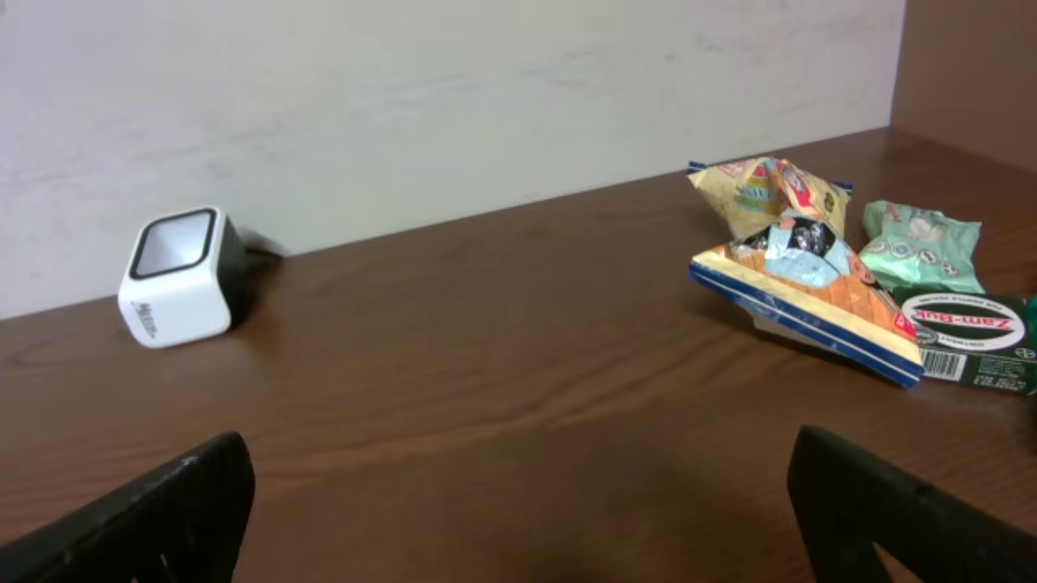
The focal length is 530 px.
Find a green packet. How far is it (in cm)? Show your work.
Location: (916, 253)
Opposite edges: (867, 245), (974, 247)
Size in the image = sqrt((974 - 867)^2 + (247 - 245)^2) = 107 px
True size: about 7.9 cm
Distance = focal length * true size / size in the image = 530 * 7.9 / 107 = 39.1 cm
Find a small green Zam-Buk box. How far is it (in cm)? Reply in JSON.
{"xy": [974, 329], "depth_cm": 29.6}
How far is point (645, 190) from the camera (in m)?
0.58
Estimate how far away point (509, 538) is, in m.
0.26
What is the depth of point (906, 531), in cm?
6.8
